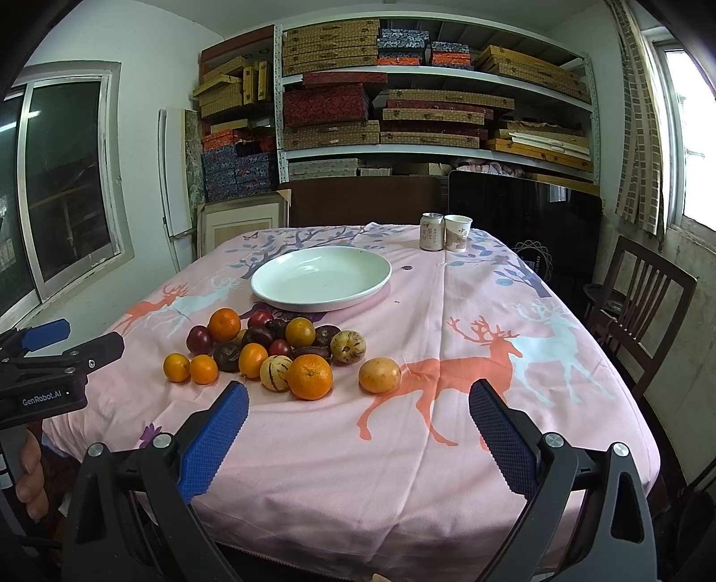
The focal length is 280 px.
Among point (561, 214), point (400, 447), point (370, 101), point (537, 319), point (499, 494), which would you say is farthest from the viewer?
point (370, 101)

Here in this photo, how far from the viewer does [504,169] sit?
1.282 m

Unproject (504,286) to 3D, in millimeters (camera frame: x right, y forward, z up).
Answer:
(271, 467, 35)

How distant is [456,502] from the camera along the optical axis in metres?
0.155

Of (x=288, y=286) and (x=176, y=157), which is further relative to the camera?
(x=176, y=157)

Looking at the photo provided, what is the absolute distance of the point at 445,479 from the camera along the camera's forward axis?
0.576 ft

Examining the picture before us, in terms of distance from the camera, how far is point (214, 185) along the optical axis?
5.050ft

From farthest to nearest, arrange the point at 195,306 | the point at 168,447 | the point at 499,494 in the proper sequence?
1. the point at 195,306
2. the point at 499,494
3. the point at 168,447

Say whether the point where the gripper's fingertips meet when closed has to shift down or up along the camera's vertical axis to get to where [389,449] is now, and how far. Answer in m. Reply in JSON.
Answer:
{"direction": "down", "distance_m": 0.085}

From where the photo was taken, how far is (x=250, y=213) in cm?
145.4

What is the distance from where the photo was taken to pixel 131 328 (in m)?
0.380

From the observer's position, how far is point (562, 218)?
1.150m

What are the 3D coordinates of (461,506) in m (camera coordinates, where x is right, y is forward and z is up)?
(0.073, 0.151, -0.146)

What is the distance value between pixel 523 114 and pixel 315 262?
1.766 m

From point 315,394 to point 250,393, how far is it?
81mm

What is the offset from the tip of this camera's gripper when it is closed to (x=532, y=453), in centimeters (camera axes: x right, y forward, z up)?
(4.8, -7.0, -0.6)

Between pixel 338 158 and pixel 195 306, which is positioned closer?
pixel 195 306

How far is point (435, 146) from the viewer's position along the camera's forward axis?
4.072ft

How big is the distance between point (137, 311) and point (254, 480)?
1.564 ft

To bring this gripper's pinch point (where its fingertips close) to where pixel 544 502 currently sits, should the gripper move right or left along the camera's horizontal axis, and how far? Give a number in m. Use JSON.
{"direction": "right", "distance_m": 0.042}

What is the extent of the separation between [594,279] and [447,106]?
4.299ft

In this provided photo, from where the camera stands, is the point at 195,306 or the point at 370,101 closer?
the point at 195,306

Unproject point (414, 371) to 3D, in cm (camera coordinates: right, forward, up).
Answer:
(6.1, 30.3, -7.5)

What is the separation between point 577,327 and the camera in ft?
1.079

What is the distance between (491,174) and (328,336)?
1276 mm

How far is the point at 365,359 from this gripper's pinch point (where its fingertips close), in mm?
203

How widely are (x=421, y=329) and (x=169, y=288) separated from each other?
0.552 metres
